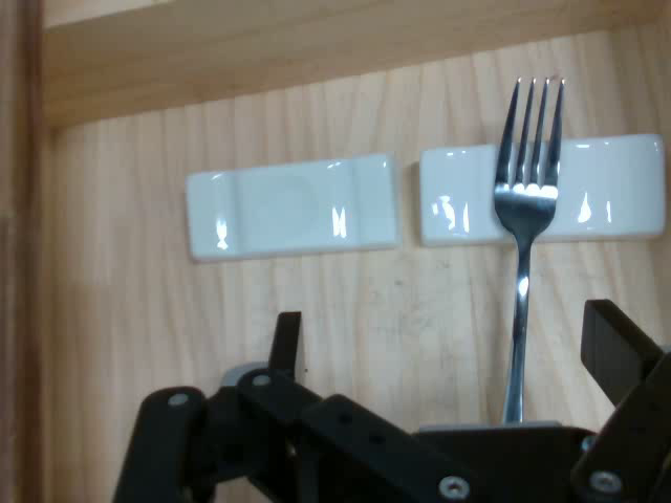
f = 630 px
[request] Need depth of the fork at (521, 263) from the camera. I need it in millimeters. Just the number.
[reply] 280
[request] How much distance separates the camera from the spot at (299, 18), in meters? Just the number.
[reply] 0.279
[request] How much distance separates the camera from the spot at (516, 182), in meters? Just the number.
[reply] 0.280
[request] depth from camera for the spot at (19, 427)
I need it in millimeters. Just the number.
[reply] 217
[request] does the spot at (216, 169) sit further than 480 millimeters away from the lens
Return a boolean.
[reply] false
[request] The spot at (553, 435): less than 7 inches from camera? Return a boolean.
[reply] true
